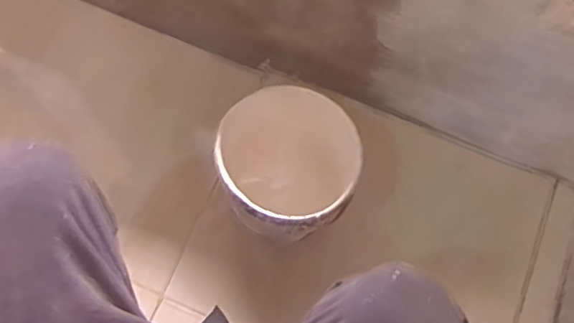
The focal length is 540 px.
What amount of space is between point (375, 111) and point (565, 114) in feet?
0.876

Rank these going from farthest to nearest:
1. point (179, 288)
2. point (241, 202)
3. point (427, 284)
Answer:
point (179, 288)
point (241, 202)
point (427, 284)

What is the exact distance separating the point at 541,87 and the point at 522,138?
0.426 feet

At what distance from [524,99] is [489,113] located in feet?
0.215

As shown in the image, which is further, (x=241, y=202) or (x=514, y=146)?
(x=514, y=146)

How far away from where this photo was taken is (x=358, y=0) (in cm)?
63.1

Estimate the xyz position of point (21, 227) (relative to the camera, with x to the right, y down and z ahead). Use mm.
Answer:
(-225, 56, 455)

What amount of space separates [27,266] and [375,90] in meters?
0.525

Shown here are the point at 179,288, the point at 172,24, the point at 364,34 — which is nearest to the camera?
the point at 364,34

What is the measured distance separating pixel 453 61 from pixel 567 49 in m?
0.136

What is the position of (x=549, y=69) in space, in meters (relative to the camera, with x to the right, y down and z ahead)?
(0.308, -0.108, 0.626)

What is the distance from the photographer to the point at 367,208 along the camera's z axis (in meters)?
0.796

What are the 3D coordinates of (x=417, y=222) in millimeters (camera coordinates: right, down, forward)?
(195, 91, 801)

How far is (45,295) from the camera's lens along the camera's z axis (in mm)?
470

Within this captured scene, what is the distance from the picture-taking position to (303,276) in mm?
774

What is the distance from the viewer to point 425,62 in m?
0.702

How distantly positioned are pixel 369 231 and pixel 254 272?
18.0 centimetres

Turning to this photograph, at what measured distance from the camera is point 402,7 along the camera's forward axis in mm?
622

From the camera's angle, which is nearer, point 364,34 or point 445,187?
point 364,34

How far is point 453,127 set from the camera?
2.674 ft

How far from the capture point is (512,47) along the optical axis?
60.9cm

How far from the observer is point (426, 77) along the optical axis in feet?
2.401
